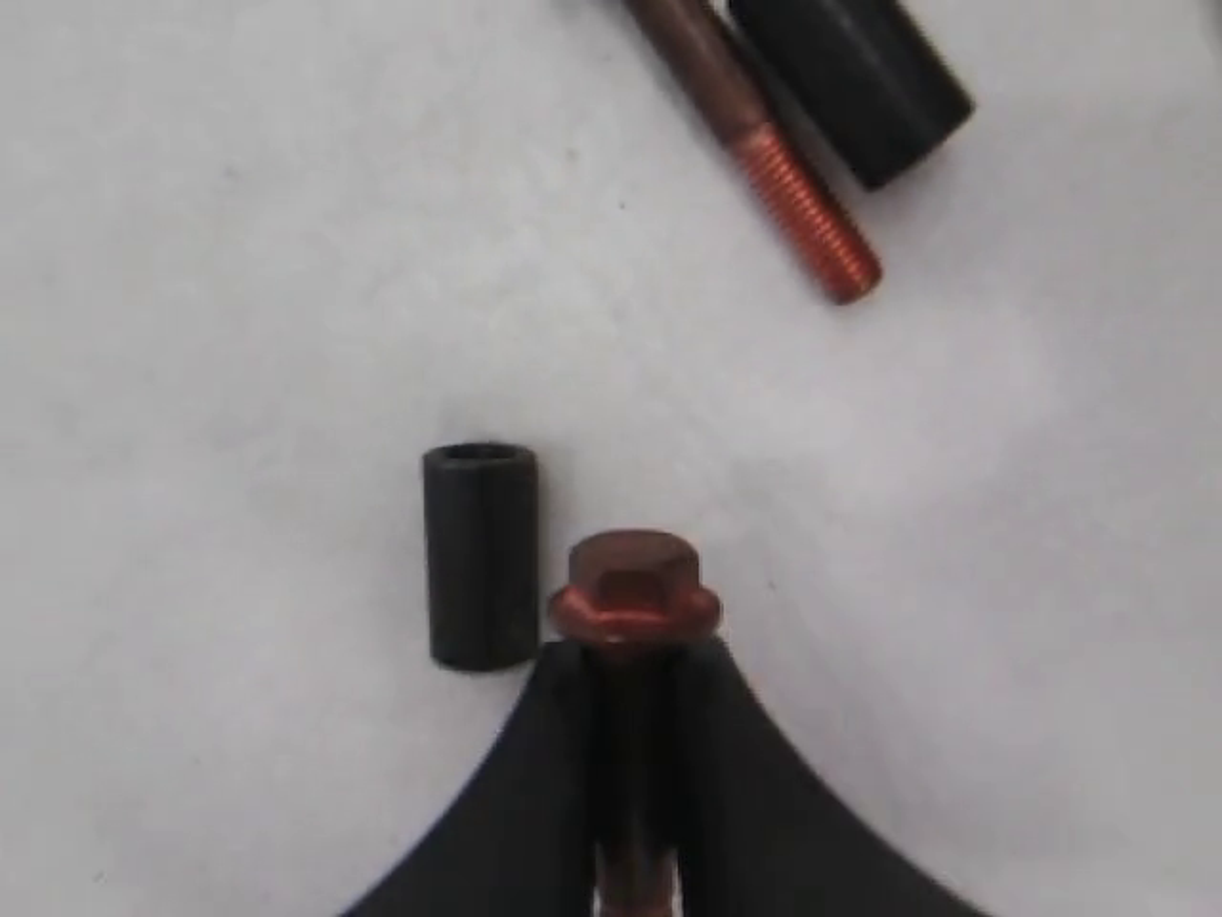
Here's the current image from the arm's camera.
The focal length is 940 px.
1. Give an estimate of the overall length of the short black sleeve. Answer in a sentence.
Measured along its longest side, the short black sleeve is about 0.034m.
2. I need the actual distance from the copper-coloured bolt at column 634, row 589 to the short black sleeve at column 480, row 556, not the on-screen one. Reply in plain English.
Straight-line distance, the copper-coloured bolt to the short black sleeve: 0.047m.
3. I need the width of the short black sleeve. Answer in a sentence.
The width across the short black sleeve works out to 0.017m.
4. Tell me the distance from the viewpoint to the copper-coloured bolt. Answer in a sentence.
The range from the camera to the copper-coloured bolt is 0.097m.
